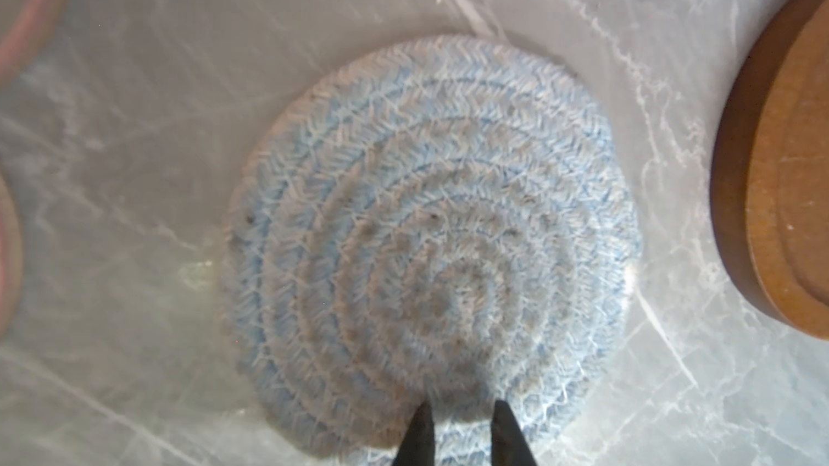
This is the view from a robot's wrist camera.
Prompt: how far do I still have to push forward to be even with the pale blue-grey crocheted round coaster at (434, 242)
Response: 1.4 centimetres

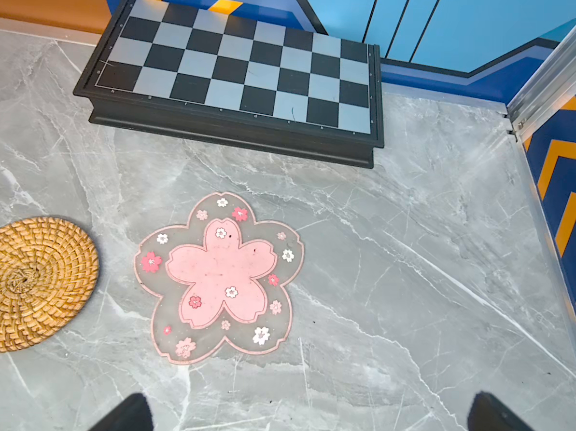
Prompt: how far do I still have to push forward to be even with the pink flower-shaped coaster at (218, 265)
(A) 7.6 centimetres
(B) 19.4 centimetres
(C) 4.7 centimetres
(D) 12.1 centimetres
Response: (B)

